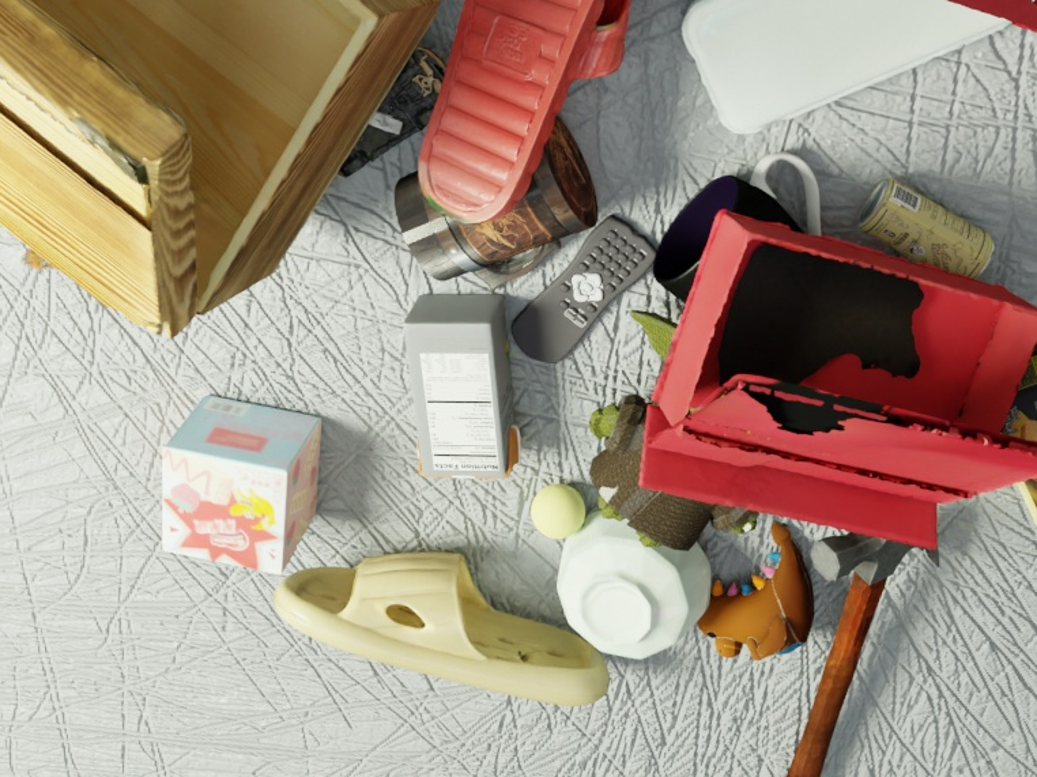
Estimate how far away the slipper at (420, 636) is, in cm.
94.3
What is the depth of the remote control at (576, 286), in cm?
86.1
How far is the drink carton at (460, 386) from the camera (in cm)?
88.1
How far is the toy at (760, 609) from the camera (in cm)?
93.5
